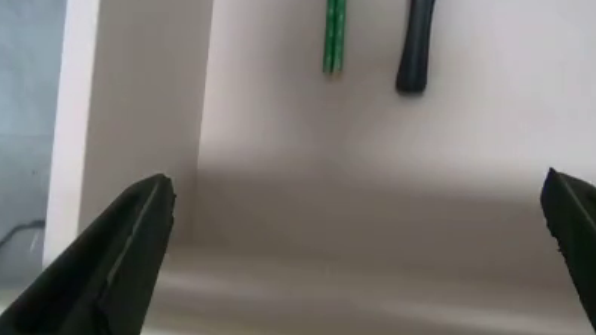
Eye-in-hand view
3D distance between point column 411, row 121 and the chopsticks @ column 337, row 3: 4.0 in
the chopsticks @ column 337, row 3 range from camera: 14.6 in
point column 574, row 41 distance from the drawer @ column 524, row 124: 2.7 in
viewer distance to point column 552, row 36: 13.6 in
measured depth of the drawer @ column 524, row 124: 13.6 in
point column 326, row 212 z distance from camera: 14.5 in
